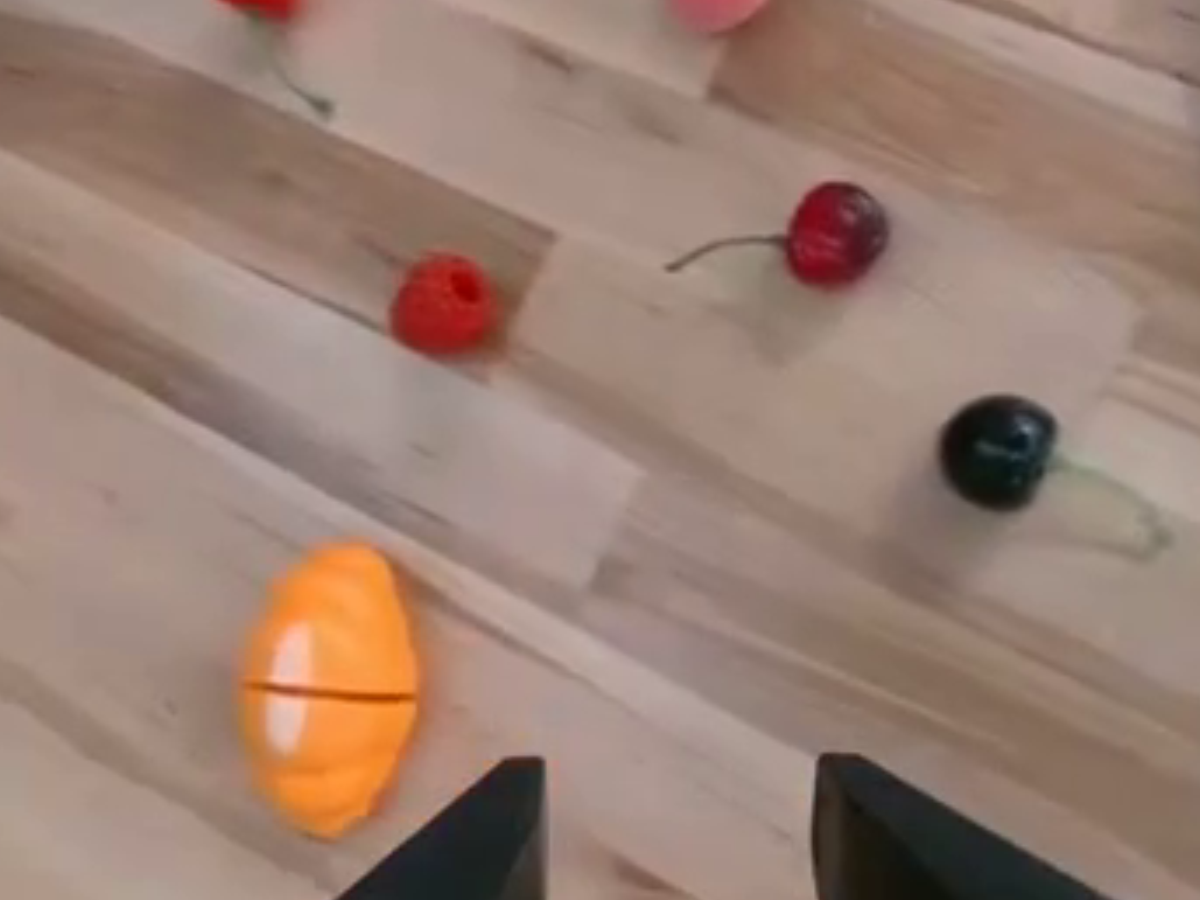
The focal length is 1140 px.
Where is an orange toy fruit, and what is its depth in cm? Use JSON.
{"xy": [330, 670], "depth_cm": 27.2}
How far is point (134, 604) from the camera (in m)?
0.320
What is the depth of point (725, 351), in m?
0.281
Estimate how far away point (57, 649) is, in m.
0.326
